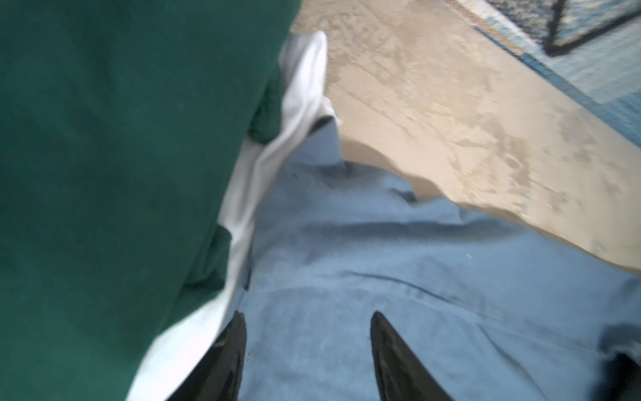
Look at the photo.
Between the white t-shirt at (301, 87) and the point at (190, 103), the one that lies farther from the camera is the white t-shirt at (301, 87).
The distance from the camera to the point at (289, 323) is 0.154 meters.
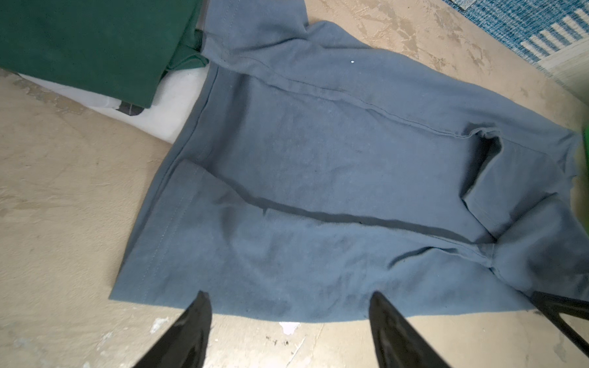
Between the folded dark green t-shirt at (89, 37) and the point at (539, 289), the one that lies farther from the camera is the point at (539, 289).
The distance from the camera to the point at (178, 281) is 0.174 meters.
